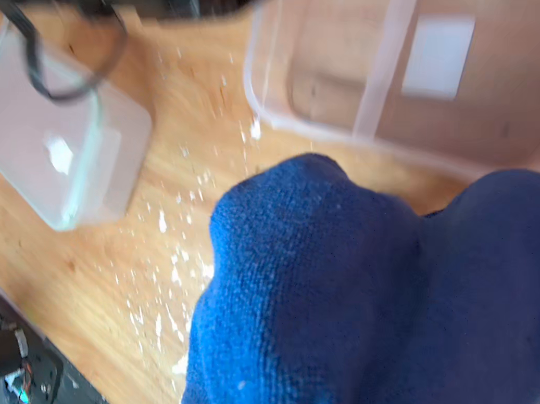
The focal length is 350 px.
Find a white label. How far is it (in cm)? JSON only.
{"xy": [441, 41], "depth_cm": 23.4}
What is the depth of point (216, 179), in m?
0.33
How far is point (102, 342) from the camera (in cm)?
43.3
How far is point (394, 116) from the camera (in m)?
0.25
